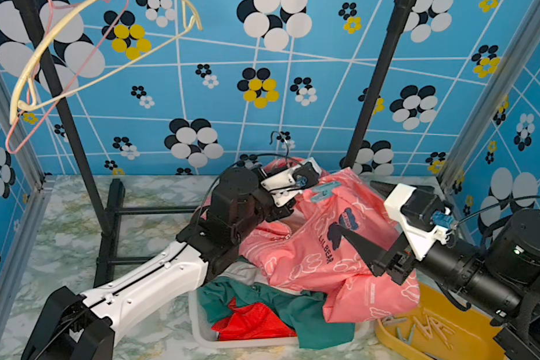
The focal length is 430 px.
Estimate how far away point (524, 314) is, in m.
0.416
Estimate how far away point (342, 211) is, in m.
0.663
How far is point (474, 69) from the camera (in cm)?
100.0
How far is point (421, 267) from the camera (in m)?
0.493
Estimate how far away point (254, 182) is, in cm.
61.7
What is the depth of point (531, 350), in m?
0.404
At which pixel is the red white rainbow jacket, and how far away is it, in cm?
(253, 321), 84.3 cm
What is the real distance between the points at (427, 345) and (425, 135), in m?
0.562
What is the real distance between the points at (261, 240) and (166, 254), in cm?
27.3
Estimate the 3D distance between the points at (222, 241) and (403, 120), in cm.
74.2
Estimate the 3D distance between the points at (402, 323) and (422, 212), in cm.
60.6
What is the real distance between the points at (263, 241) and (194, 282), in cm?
24.5
